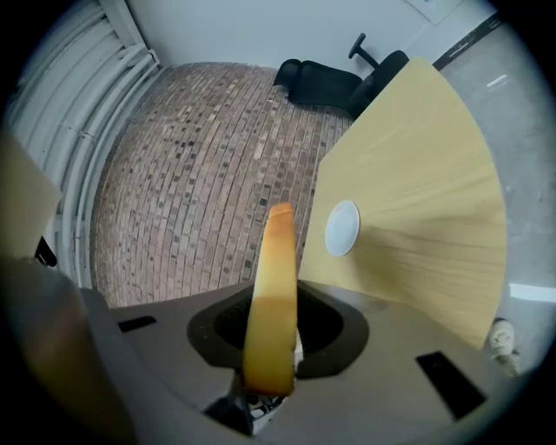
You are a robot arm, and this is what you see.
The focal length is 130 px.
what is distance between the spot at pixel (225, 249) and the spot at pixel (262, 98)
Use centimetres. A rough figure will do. 116 centimetres.
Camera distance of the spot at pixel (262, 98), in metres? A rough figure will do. 0.82 metres.
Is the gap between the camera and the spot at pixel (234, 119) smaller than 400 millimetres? No.
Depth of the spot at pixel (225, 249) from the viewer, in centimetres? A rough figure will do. 75 centimetres.
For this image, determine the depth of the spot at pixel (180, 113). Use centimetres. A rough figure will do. 72 centimetres.
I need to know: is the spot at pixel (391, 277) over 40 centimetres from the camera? No.
